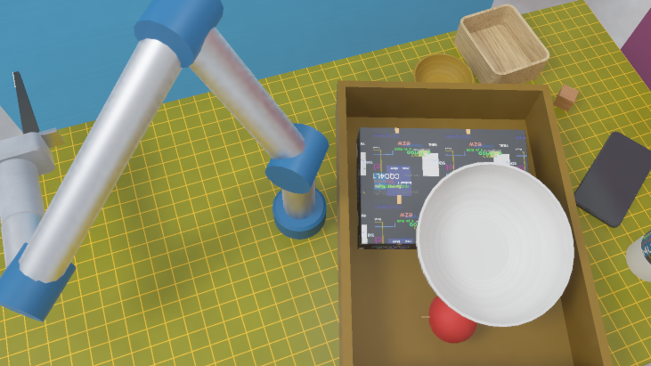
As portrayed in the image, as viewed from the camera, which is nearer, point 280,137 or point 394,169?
point 280,137

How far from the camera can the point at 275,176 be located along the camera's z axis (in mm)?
609

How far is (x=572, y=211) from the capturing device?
0.684m

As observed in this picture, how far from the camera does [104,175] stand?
1.654 ft

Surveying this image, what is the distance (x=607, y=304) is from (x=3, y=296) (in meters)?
0.690

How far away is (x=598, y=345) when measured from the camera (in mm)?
608

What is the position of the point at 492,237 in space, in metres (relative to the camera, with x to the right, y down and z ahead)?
(0.206, 0.067, 0.677)

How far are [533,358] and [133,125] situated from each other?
53.1 centimetres

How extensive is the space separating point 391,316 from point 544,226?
0.717 ft

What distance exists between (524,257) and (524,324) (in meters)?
0.089

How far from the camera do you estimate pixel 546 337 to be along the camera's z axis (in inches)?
26.78

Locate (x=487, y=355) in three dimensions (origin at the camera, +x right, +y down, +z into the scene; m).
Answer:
(0.199, 0.213, 0.669)

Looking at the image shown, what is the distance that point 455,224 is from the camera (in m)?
0.675

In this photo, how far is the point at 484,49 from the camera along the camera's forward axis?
0.899 m

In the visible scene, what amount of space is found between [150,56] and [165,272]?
1.084 feet

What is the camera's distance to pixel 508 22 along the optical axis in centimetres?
91.2

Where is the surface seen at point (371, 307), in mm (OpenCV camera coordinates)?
(59, 157, 694)

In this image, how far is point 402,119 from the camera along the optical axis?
0.830m

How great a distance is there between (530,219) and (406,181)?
0.160 m
